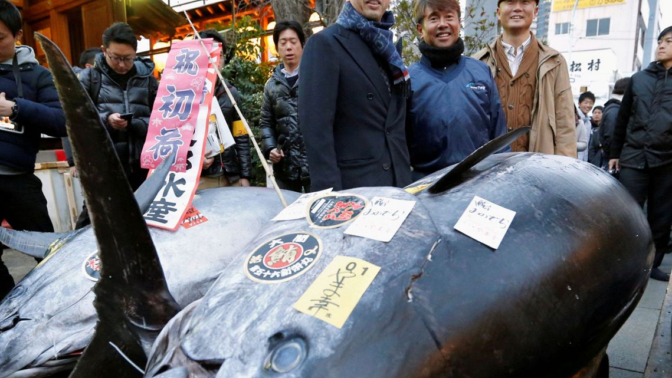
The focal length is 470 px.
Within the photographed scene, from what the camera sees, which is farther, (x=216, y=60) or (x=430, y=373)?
(x=216, y=60)

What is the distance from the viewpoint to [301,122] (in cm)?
245

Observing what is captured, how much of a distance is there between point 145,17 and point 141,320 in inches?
482

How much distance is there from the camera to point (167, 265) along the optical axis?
5.94 ft

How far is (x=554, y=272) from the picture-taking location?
1.17 m

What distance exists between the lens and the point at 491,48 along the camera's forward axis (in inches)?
138

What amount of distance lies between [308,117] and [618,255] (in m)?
1.54

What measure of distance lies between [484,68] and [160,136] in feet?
6.23

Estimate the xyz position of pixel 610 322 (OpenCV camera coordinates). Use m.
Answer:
(0.81, 0.39, 1.32)

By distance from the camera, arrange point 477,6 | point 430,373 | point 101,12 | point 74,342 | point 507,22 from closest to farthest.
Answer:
point 430,373
point 74,342
point 507,22
point 477,6
point 101,12

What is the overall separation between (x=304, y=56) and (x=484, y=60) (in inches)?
68.9

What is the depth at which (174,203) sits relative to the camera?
2.01 m

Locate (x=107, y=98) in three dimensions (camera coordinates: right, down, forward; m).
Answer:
(-1.83, -0.72, 3.95)

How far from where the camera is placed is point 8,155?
3.37m

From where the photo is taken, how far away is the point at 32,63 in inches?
141

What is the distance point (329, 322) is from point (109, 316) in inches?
25.1

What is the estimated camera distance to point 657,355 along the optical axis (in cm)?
171

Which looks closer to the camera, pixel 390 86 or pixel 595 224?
pixel 595 224

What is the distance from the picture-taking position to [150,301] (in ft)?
4.17

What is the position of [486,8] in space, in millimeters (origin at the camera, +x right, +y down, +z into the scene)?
(2156, -2564, 6668)

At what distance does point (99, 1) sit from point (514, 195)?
11.0 m

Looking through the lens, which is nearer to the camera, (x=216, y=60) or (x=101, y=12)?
(x=216, y=60)

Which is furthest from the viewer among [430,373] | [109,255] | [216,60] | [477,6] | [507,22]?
[477,6]
